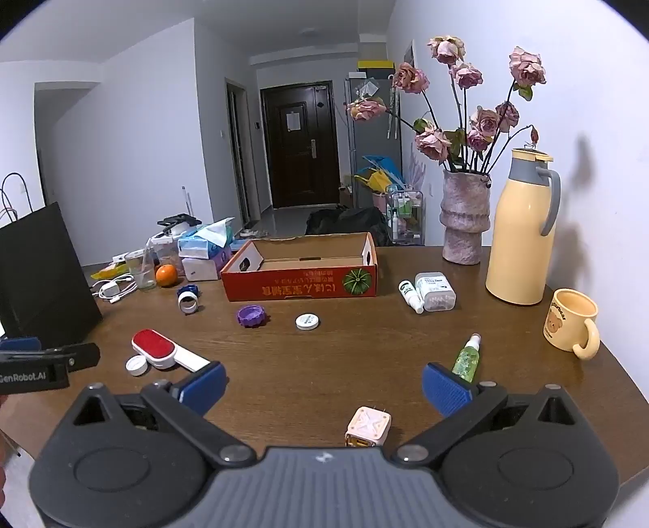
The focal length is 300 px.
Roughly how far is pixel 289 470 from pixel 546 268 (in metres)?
0.661

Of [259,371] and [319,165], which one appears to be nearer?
[259,371]

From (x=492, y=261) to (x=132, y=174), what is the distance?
11.500ft

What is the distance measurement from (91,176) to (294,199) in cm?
328.5

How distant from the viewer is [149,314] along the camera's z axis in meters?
0.636

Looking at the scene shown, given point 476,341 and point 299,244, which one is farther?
point 299,244

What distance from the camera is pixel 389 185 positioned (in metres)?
2.445

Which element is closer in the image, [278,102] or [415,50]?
[415,50]

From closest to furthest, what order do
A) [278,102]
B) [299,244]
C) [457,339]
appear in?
1. [457,339]
2. [299,244]
3. [278,102]

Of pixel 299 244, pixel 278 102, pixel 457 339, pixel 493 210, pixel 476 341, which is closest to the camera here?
pixel 476 341

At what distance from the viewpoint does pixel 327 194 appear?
193.28 inches

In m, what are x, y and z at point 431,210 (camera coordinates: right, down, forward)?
(0.751, -0.589, 2.009)

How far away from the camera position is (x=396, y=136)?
2.867 metres

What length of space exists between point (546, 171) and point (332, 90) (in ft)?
15.542

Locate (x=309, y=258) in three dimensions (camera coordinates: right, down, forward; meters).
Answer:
(-0.045, -0.097, 0.836)

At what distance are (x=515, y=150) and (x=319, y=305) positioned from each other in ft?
1.687

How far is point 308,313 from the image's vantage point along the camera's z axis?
0.591 meters

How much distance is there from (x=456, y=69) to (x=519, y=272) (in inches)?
16.53

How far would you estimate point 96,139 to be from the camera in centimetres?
244.5

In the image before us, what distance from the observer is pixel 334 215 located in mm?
1856

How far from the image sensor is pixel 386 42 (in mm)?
2721

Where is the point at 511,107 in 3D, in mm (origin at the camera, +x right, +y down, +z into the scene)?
(408, -408, 476)

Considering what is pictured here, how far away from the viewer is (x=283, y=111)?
4.262 m
